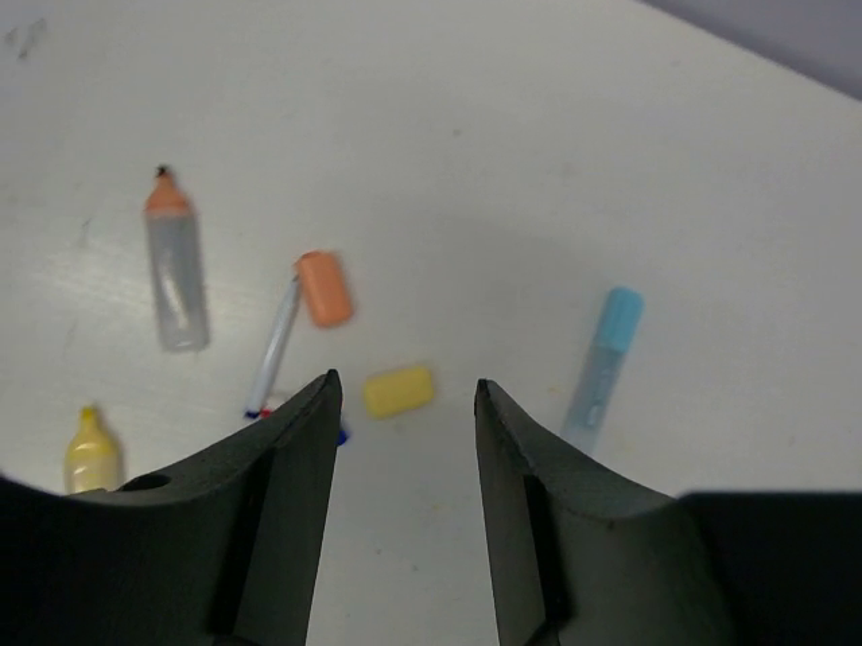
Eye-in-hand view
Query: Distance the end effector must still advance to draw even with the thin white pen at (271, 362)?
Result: about 9.6 cm
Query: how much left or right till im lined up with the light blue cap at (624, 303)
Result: 13.6 cm to the right
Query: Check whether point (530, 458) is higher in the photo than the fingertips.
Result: no
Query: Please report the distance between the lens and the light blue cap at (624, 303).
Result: about 35.7 cm
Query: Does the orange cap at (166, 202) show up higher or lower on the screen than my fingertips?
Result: higher
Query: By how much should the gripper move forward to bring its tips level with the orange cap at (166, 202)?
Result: about 15.3 cm
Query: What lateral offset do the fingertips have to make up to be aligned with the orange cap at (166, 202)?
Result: 14.1 cm to the left
